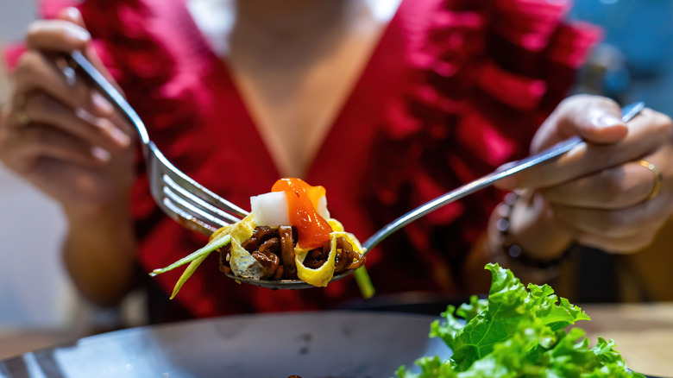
[request] Give the depth of the gold ring located at (656,179) relative to the camera. Round it. Answer in a sentence.
[reply] In this image, the depth of the gold ring located at (656,179) is roughly 0.34 metres.
[request] Find the distance between the dark bracelet and the camera. Round it. Answer in a sentence.
[reply] Along the camera's viewing axis, the dark bracelet is 0.46 metres out.
[request] From the gold ring located at (656,179), how far is the dark bracelet located at (512,245)? Round it. Answer in a sentence.
[reply] As the crow flies, the gold ring located at (656,179) to the dark bracelet located at (512,245) is 0.13 metres.
